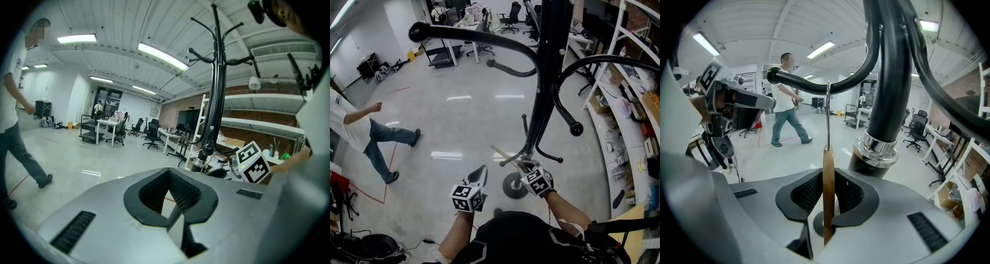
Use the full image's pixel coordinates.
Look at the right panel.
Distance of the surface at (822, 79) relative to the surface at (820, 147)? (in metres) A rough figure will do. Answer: 4.5
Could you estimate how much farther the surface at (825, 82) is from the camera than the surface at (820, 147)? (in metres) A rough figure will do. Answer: 2.6
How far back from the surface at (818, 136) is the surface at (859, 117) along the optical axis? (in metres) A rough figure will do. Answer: 0.4
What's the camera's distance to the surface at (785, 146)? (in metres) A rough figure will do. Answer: 1.6
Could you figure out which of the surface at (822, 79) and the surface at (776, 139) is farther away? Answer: surface at (822, 79)
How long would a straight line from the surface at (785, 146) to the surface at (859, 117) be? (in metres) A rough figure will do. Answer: 2.3
